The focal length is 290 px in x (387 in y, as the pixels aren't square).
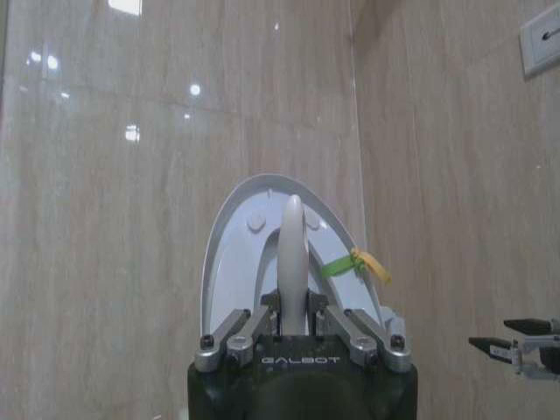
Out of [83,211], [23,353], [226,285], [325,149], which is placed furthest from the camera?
[325,149]

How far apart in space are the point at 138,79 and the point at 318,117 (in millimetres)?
592

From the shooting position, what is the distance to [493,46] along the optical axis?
0.723 metres

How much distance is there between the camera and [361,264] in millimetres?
617

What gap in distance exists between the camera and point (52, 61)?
723mm

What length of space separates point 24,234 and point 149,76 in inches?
16.75

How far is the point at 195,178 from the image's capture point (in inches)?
32.49

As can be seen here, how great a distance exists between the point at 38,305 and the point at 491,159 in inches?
43.21

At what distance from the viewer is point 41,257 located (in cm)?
64.8

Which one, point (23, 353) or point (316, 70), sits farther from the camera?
point (316, 70)

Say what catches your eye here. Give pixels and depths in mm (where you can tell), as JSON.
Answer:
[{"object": "toilet brush", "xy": [291, 249]}, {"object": "lid", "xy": [230, 253], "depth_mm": 557}]

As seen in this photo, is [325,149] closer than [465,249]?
No

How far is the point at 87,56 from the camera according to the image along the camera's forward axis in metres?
0.761

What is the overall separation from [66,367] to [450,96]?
1.109 m

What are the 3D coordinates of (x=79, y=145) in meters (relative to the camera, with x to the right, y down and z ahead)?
(-0.509, -0.131, 0.718)

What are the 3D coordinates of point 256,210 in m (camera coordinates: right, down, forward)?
(-0.053, -0.007, 0.615)

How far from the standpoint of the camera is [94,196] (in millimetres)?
713

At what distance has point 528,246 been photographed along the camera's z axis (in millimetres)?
631
